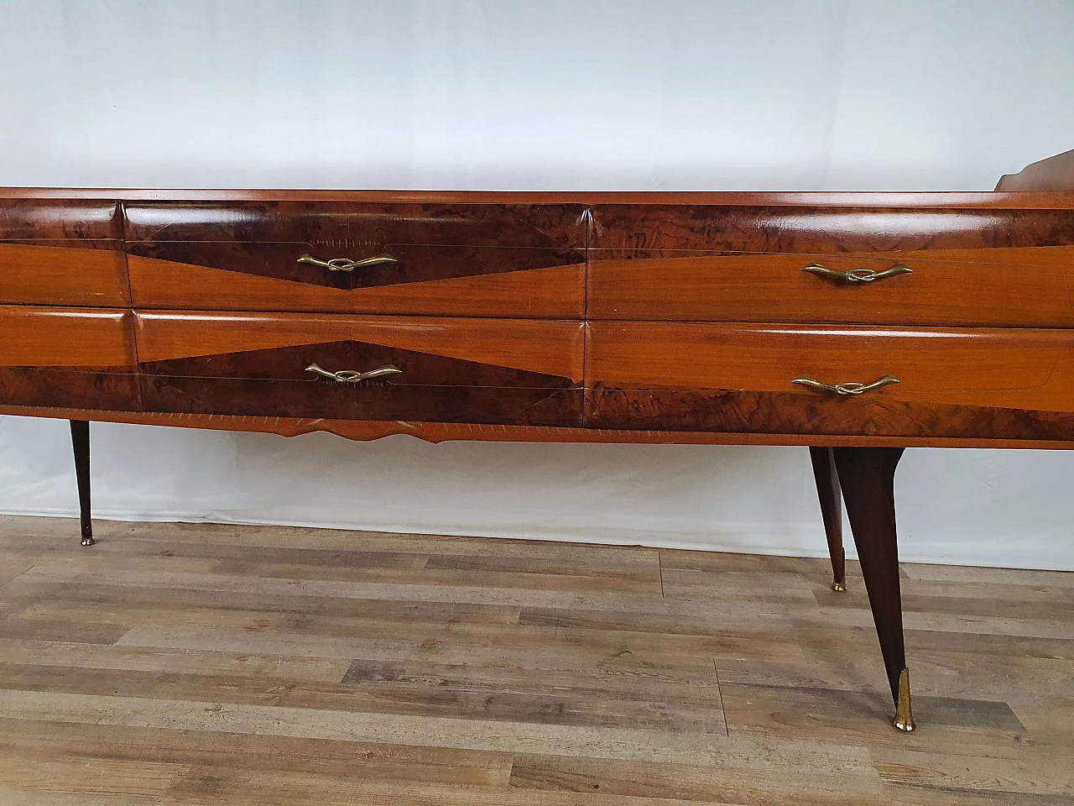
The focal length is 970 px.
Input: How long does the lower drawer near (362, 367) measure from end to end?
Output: Roughly 0.57 m.
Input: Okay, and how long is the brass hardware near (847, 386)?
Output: Roughly 0.13 m.
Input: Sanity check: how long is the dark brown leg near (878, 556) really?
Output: Roughly 0.36 m.
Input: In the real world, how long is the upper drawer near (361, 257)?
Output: Roughly 0.57 m.
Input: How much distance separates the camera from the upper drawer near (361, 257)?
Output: Roughly 1.22 m.
